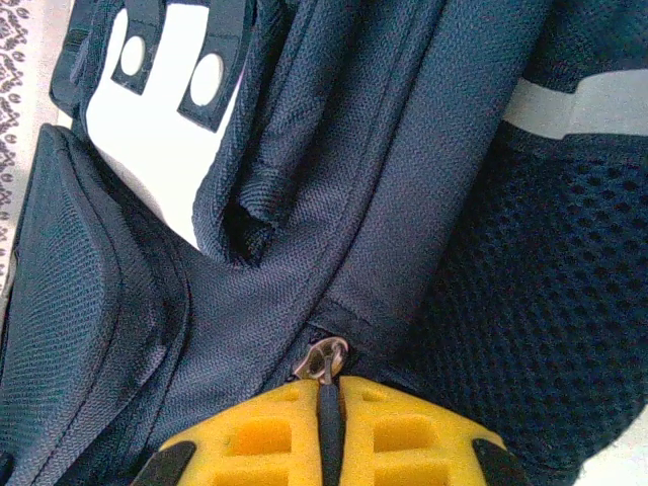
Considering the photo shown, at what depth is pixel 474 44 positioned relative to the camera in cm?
8.0

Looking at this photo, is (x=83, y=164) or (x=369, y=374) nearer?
(x=369, y=374)

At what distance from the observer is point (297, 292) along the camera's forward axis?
3.71 inches

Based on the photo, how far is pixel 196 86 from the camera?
116 mm

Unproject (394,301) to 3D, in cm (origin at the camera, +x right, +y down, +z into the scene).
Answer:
(1.6, 1.2, 9.2)

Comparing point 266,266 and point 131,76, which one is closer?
point 266,266

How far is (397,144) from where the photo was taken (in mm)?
88

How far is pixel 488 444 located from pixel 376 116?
0.067 meters

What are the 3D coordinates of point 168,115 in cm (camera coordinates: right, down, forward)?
(-5.0, -4.2, 12.6)

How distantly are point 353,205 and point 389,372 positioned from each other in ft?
0.131

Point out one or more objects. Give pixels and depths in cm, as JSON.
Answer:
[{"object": "metal slider", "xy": [326, 359], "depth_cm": 9.1}]

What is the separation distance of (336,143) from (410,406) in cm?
5.8

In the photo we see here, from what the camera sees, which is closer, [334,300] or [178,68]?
[334,300]

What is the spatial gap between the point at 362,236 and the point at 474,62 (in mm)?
43

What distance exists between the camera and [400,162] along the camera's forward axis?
0.087 m

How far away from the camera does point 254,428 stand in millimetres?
71

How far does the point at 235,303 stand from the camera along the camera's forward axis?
106 mm

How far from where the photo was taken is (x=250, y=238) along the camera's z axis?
10.2cm
